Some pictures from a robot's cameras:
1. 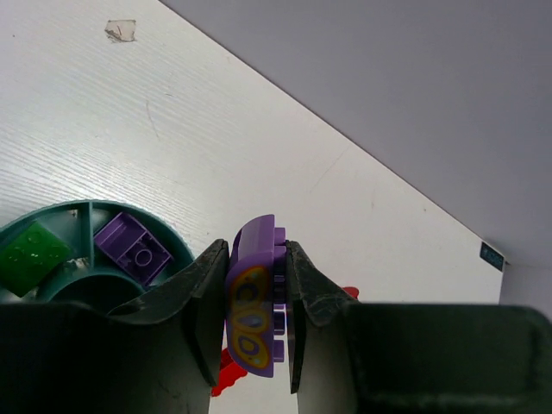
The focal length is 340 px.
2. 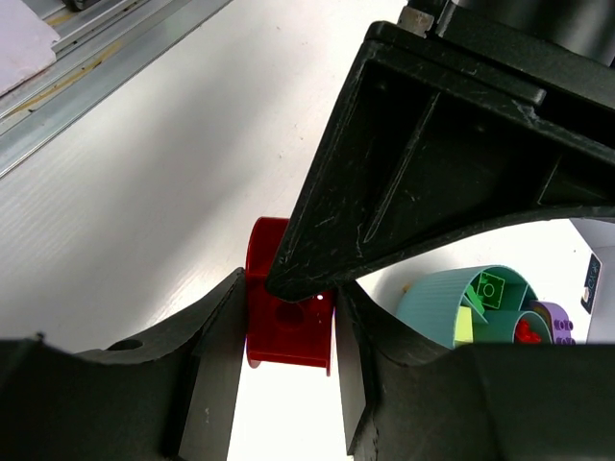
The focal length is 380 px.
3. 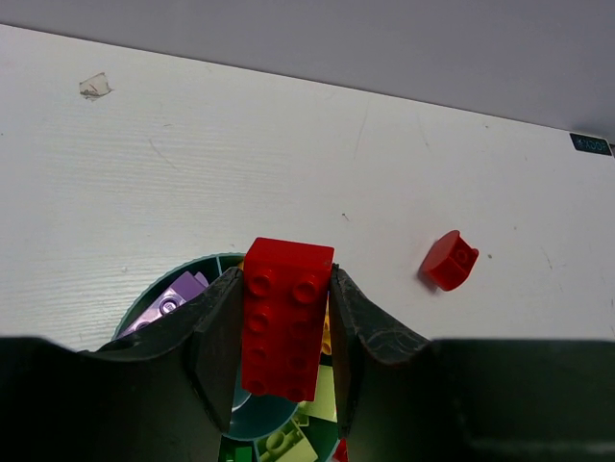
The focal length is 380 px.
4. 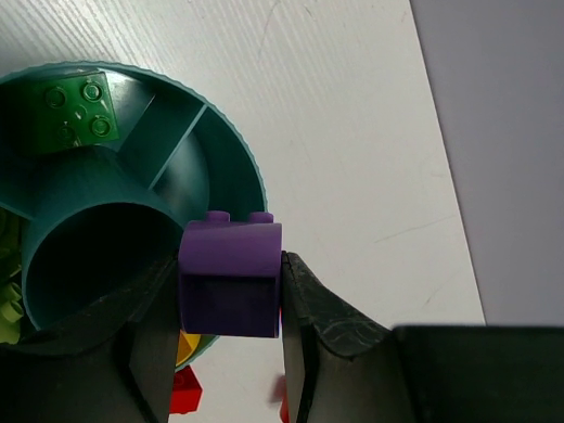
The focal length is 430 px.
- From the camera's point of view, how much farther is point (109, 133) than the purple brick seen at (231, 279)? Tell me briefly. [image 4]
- It's 5.7 centimetres farther away.
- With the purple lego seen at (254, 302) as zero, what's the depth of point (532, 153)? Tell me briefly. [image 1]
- 25.7 centimetres, approximately.
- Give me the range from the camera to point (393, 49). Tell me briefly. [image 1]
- 30.6 centimetres from the camera.
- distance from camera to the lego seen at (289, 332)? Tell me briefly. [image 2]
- It's roughly 13.2 centimetres from the lens.
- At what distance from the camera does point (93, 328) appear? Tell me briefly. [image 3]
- Close to 28.0 centimetres.
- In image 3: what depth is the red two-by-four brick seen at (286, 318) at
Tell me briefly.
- About 14.0 centimetres.
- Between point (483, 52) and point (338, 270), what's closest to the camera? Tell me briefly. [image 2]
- Point (483, 52) is closest.
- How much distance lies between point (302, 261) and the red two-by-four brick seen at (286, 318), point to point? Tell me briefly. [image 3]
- Close to 2.3 centimetres.
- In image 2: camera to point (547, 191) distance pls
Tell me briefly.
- That's 10.0 centimetres.
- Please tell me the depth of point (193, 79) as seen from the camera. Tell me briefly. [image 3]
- 38.1 centimetres.
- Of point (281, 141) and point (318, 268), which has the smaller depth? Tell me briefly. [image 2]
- Point (318, 268) is closest.
